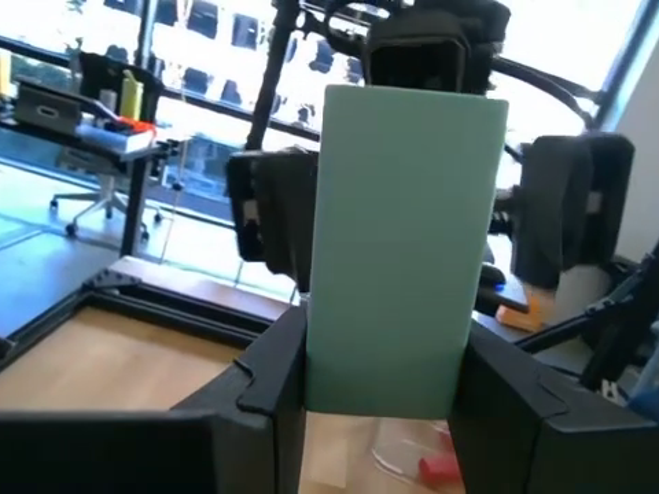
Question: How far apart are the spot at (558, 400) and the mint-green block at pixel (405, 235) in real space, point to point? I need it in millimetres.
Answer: The 3D distance between the spot at (558, 400) and the mint-green block at pixel (405, 235) comes to 35 mm.

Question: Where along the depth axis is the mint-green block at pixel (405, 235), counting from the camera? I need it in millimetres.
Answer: From the viewpoint of this photo, the mint-green block at pixel (405, 235) is 78 mm away.

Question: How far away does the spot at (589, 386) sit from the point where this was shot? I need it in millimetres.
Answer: The spot at (589, 386) is at a depth of 620 mm.

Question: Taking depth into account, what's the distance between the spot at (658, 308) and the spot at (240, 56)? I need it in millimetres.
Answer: The distance from the spot at (658, 308) to the spot at (240, 56) is 2976 mm.

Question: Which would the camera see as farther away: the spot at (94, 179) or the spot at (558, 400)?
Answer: In terms of distance to the camera, between the spot at (94, 179) and the spot at (558, 400) the larger belongs to the spot at (94, 179).

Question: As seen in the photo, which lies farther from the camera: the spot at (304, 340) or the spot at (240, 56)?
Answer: For the spot at (304, 340) versus the spot at (240, 56), the deeper object is the spot at (240, 56).

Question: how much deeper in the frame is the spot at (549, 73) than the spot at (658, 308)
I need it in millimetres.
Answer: From the camera, the spot at (549, 73) is more distant than the spot at (658, 308) by 2374 mm.

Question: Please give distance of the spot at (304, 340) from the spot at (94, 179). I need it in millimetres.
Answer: Measured in 3D, the distance from the spot at (304, 340) to the spot at (94, 179) is 3456 mm.

